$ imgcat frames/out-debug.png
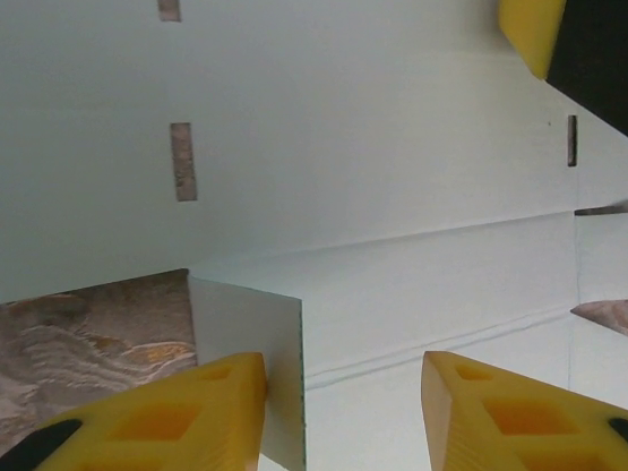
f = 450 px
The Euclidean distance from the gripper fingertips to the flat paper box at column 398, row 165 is 0.073 metres.
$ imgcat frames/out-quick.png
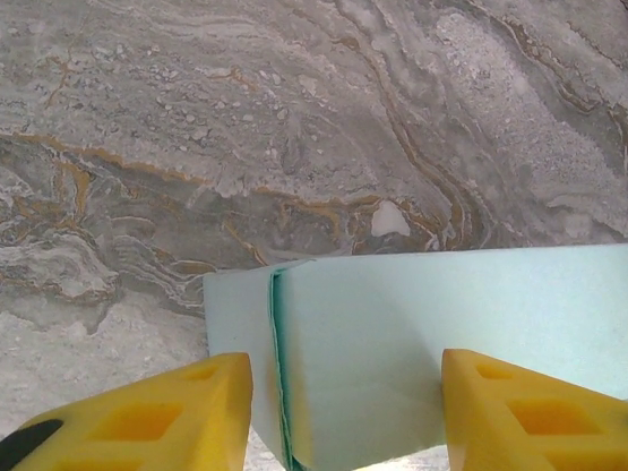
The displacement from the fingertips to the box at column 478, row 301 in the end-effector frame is 0.032 metres to the right, 0.007 metres up and 0.018 metres forward.
